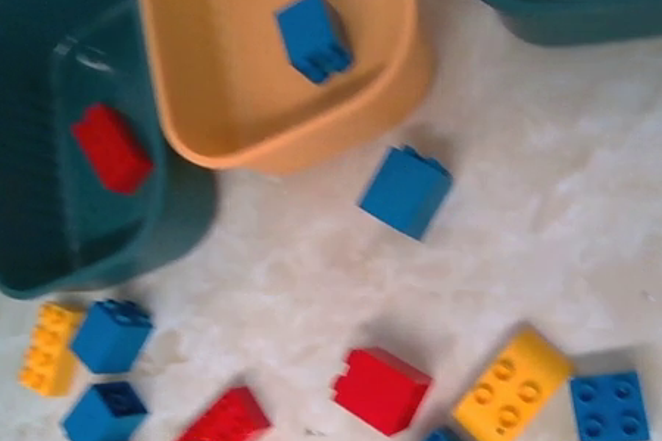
Prompt: If the aim is to nudge the yellow-orange lego at (531,369) so it ends up nearer the small red lego at (122,166), should the gripper contact the yellow-orange lego at (531,369) on its left or right side from the camera's perspective?
Response: right

Prompt: Which side, right or left, should the arm veer to avoid clipping the small red lego at (122,166)?
Response: right

Prompt: If the photo were rotated a quarter turn clockwise, would the yellow-orange lego at (531,369) end up nearer the bottom or top?
Response: bottom

